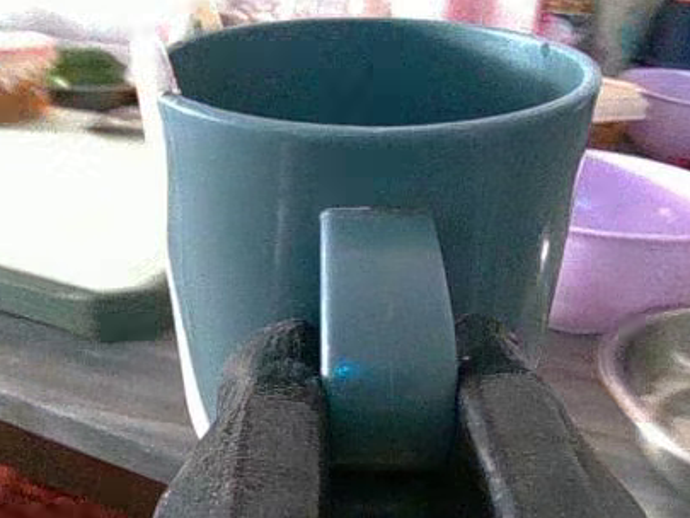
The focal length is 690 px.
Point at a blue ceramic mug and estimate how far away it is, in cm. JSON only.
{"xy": [370, 172], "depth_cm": 8.8}
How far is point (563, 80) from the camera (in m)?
0.130
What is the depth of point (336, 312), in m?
0.077
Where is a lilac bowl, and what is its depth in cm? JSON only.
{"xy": [665, 261], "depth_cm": 26.2}
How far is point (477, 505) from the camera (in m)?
0.064
